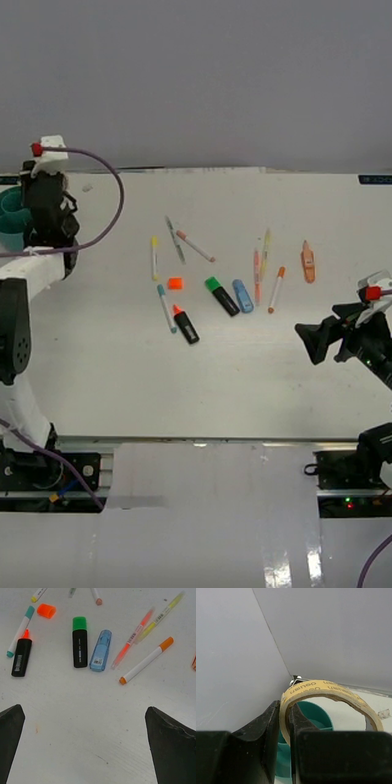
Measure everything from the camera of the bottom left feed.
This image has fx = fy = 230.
<question>The green-capped highlighter located at x=79, y=641 from the orange-and-black highlighter located at x=22, y=654, distance (inches)?</question>
<answer>4 inches</answer>
<question>What width must the gripper clear to close on the translucent blue highlighter located at x=102, y=650 (inches)?</question>
<answer>1 inch</answer>
